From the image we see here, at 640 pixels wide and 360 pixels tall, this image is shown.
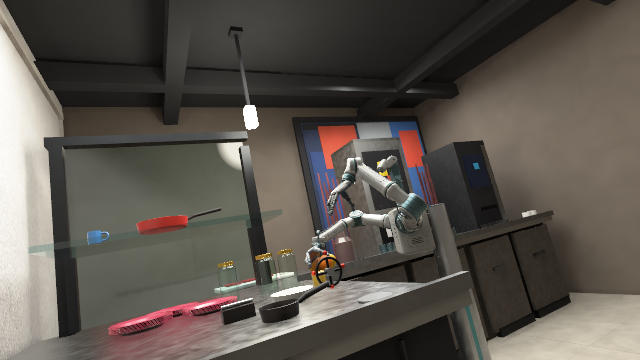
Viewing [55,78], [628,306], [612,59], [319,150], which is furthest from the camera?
[319,150]

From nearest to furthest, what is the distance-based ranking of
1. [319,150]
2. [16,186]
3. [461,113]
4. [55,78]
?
[16,186]
[55,78]
[319,150]
[461,113]

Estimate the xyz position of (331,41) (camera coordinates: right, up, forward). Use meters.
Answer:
(0.113, 1.357, 3.231)

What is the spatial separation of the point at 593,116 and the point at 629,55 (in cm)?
60.2

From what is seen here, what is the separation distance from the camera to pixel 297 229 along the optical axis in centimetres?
413.8

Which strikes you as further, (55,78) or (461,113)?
(461,113)

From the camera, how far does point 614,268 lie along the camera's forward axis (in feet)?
11.04

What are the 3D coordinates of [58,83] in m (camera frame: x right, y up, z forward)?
(-2.093, 0.772, 2.639)

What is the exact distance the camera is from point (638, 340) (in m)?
2.34

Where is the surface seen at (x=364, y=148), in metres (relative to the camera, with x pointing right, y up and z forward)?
(0.414, 0.293, 3.067)

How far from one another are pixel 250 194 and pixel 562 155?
345.6 centimetres

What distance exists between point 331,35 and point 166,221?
7.586 ft

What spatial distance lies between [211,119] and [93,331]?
8.843 feet

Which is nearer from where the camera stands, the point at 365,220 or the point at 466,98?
the point at 365,220

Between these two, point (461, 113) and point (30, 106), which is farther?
point (461, 113)

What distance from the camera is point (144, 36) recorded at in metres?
2.64

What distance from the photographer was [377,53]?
3.63m

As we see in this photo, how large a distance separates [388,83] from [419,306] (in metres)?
3.70

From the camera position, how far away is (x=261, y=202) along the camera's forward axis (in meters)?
4.03

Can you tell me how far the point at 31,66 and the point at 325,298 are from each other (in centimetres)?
258.6

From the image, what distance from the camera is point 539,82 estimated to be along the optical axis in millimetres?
3816

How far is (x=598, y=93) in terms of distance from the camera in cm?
334.0

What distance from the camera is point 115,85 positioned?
9.267 feet
